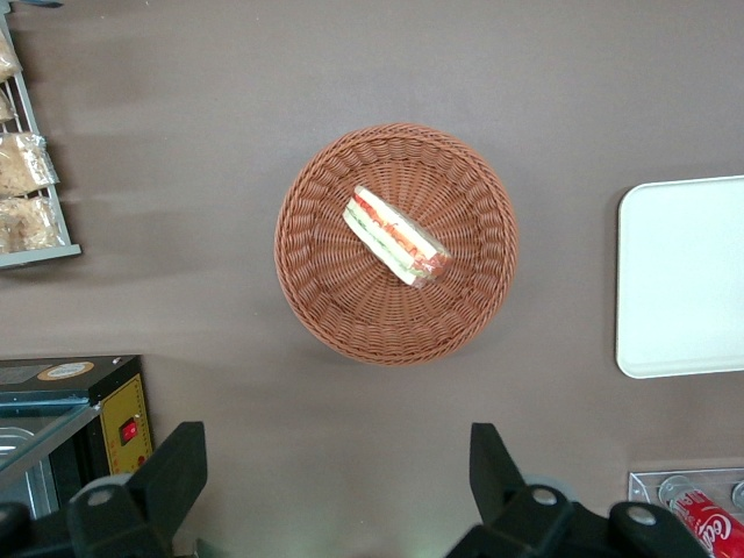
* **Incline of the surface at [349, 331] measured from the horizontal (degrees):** 55
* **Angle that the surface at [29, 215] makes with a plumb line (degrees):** 78
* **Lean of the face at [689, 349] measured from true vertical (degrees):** 90
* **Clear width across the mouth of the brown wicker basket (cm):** 27.4
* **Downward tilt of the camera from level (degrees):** 80
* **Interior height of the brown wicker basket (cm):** 4.6
